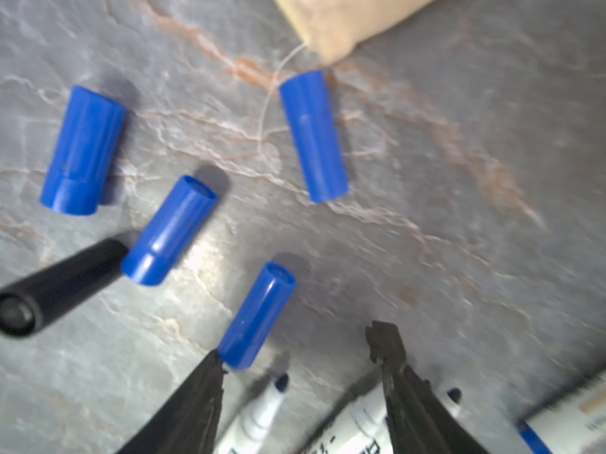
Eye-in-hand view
If grasping right here misses the black cap at (52, 286), was the gripper too far to the right or left in the camera view?
Answer: right
Which is horizontally closer to the right edge of the image, the blue cap at (256, 316) or the black cap at (52, 286)?
Answer: the blue cap
